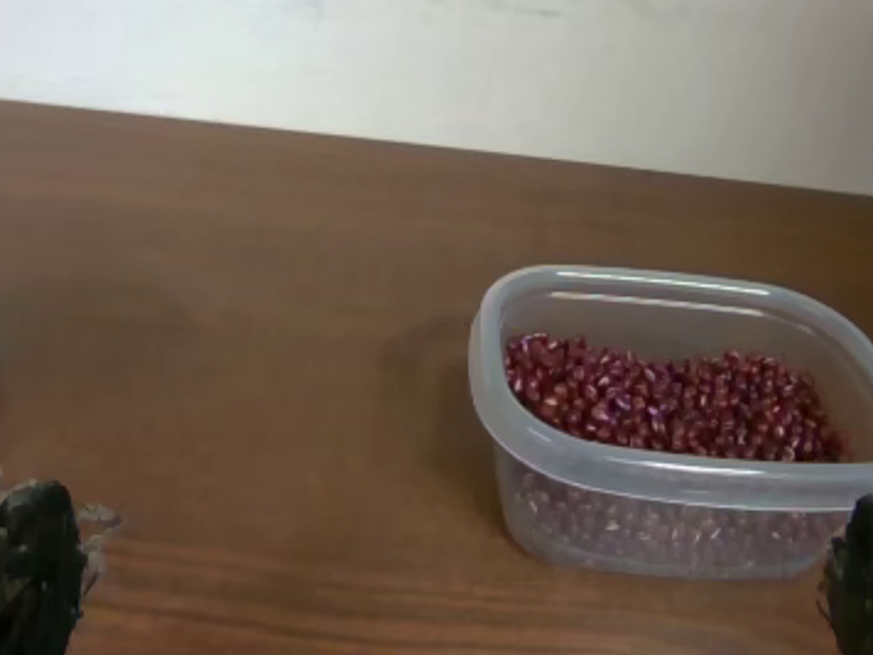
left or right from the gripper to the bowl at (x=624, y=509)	right
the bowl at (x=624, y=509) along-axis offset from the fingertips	5.3 in
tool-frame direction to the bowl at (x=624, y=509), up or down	down
